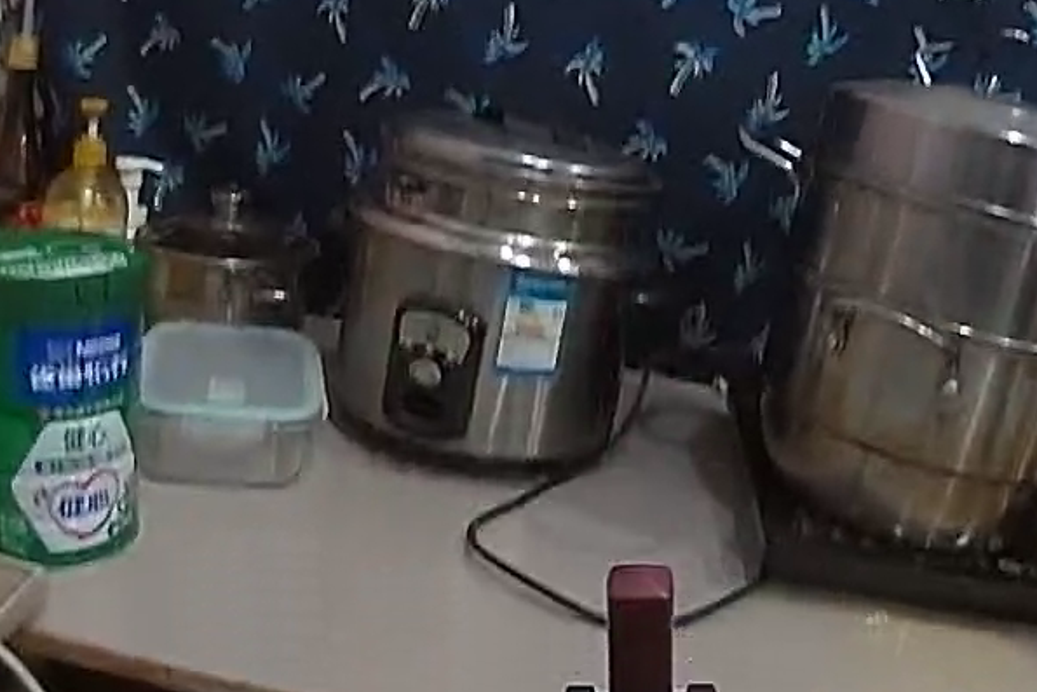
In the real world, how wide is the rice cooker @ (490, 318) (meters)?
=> 0.214
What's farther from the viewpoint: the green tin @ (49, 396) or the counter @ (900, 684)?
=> counter
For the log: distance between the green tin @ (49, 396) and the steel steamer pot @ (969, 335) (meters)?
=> 0.577
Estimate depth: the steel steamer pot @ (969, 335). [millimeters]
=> 698
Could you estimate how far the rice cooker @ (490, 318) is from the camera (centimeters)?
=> 77.6
